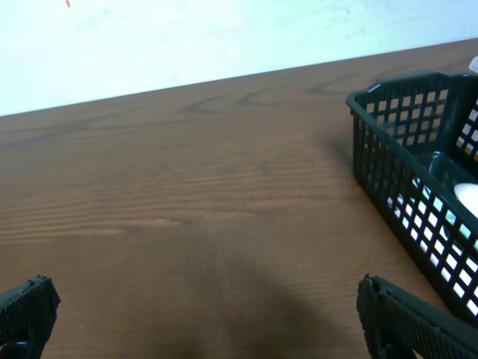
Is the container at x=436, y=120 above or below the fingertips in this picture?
above

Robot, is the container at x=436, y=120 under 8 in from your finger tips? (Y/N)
N

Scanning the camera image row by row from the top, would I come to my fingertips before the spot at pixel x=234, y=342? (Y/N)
Y

